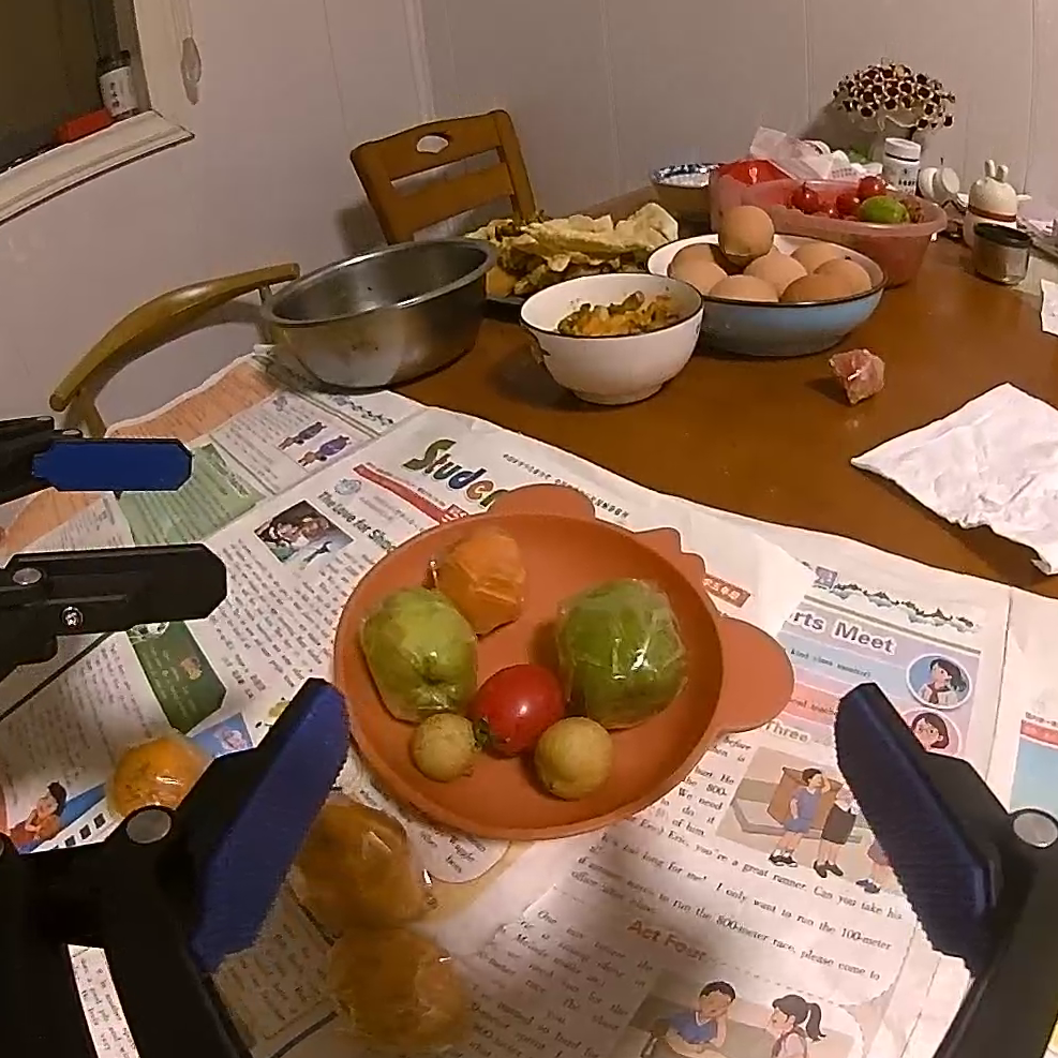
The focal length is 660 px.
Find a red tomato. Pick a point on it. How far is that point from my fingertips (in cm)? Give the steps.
Where the fingertips would meet: pixel (596, 694), depth ≈ 12.9 cm
Red tomato: pixel (518, 704), depth ≈ 20.7 cm
Ahead = object depth - fingertip depth = 20.7 - 12.9 = 7.8 cm
Right of the fingertips ≈ -2.5 cm
Down from the fingertips ≈ 2.6 cm
Distance = √(ahead² + right² + down²) = √(7.8² + (-2.5)² + 2.6²) = 8.6 cm
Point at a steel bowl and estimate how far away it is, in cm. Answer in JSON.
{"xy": [381, 317], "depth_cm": 40.3}
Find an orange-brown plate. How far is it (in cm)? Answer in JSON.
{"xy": [738, 685], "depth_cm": 20.7}
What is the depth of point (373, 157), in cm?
101.1
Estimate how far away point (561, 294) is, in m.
0.435
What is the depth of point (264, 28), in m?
0.868
